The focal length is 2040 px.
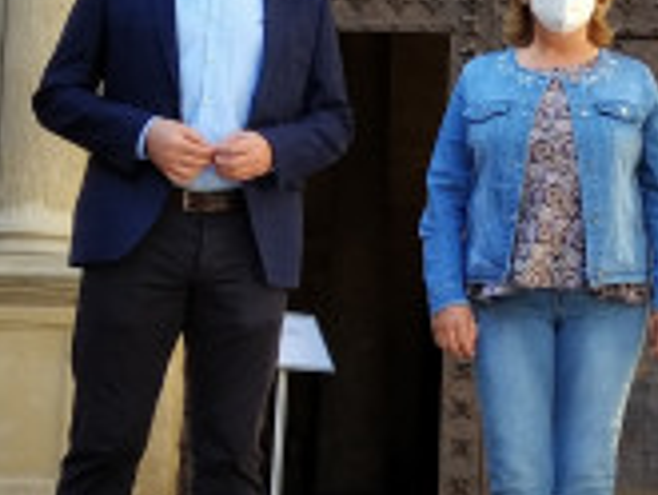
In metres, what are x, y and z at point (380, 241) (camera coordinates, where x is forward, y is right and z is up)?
(13.77, 0.35, 0.04)

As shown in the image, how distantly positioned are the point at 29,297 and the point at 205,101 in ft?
11.5

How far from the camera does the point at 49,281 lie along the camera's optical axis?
25.5 ft

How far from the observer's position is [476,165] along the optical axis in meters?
4.46

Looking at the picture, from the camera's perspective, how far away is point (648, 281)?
14.2 ft

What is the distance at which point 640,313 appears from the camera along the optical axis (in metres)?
4.33

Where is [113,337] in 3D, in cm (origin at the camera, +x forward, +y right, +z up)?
(431, -44, -18)

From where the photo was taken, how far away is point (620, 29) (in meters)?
8.64

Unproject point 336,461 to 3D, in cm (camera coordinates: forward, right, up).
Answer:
(1364, 6, -141)

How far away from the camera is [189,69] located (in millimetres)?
4456

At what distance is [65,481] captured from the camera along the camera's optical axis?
428cm

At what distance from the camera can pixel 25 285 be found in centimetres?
780

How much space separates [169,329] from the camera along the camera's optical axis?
14.3ft
